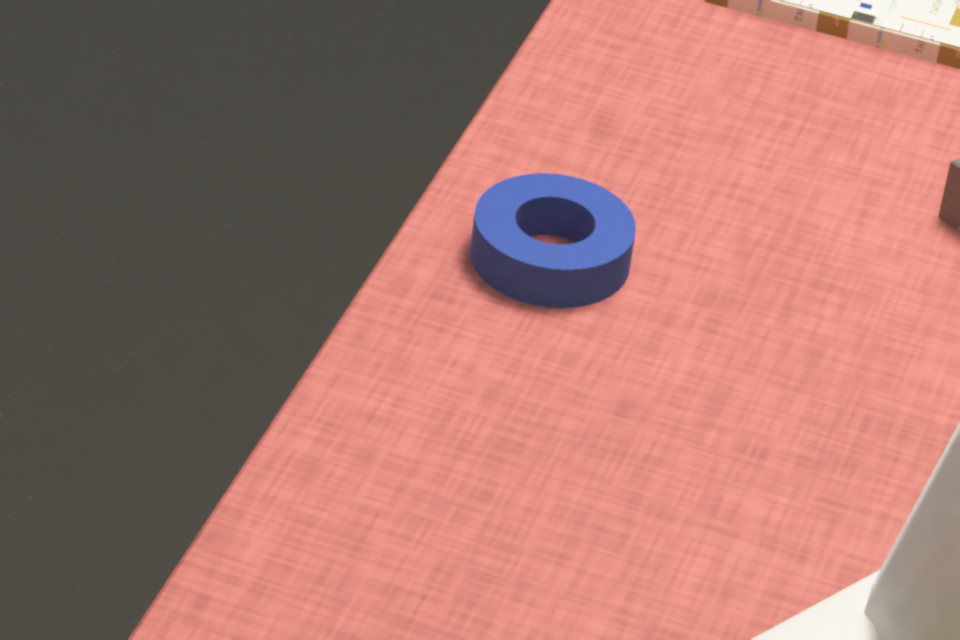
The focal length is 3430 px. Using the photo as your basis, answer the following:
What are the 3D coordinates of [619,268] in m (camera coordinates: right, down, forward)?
(0.055, -0.020, 1.343)

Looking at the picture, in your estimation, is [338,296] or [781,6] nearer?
[781,6]

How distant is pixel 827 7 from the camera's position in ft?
4.970

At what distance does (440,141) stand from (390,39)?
0.145 m

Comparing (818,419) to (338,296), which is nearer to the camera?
(818,419)

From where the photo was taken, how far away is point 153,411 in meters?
2.377

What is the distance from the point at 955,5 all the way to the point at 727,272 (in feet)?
0.750

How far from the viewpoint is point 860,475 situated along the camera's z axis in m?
1.276

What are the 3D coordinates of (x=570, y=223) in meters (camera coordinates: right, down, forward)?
(0.036, -0.039, 1.371)

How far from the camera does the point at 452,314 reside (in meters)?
1.329

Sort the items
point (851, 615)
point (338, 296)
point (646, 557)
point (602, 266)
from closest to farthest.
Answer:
1. point (851, 615)
2. point (646, 557)
3. point (602, 266)
4. point (338, 296)

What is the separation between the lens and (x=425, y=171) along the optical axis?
2.637 m

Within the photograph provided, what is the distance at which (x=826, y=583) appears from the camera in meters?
1.226

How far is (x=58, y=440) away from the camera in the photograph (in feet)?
7.684

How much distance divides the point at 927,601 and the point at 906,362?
17.47 inches

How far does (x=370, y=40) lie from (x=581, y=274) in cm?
146.4

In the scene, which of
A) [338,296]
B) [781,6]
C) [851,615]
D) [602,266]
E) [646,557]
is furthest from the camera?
[338,296]

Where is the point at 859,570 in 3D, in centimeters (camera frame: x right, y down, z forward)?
(13.6, 9.0, 123.4)

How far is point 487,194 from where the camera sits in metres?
1.362

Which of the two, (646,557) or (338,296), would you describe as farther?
(338,296)

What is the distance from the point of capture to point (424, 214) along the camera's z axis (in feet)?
4.527

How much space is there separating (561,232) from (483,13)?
1.464m

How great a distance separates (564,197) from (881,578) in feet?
1.514
